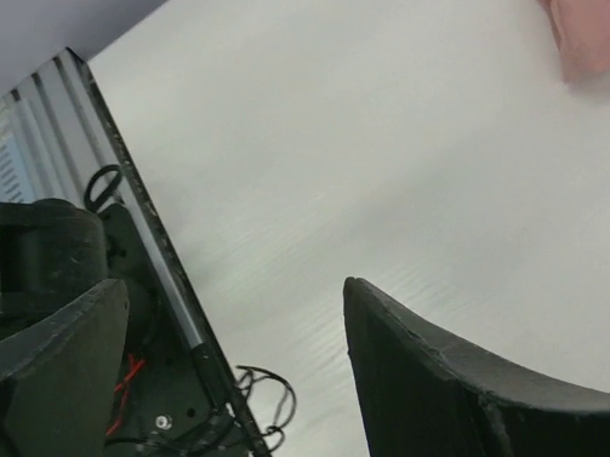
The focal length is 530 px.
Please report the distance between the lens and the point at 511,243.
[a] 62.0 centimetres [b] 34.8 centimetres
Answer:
[b]
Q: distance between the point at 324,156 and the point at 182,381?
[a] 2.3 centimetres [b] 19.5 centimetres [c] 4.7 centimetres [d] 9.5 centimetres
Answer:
[b]
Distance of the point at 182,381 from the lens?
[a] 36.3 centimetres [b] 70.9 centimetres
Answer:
[a]
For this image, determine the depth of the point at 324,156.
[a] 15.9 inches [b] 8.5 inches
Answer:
[a]
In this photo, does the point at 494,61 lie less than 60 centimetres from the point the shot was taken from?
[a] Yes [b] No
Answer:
[a]
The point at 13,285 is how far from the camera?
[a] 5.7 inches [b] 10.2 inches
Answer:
[b]
